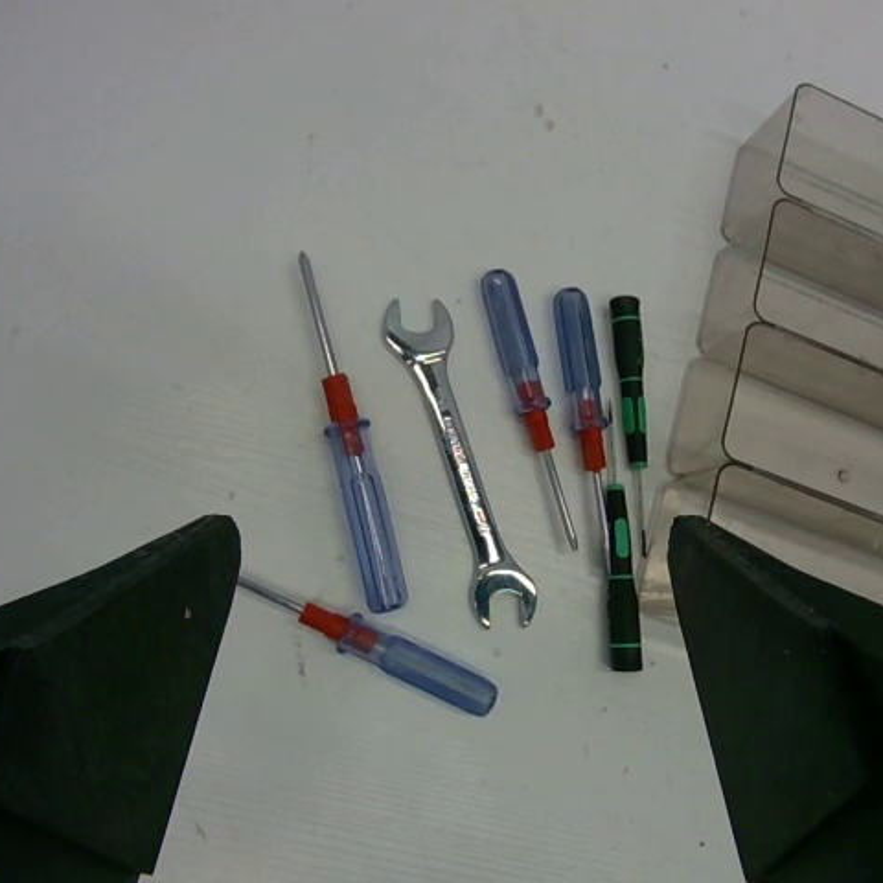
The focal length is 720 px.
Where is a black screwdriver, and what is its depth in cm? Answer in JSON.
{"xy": [624, 308], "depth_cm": 40.4}
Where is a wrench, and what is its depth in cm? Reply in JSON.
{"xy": [424, 350], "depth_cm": 38.4}
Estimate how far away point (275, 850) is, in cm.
32.2
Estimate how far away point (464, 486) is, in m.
0.372
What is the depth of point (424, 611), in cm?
35.9
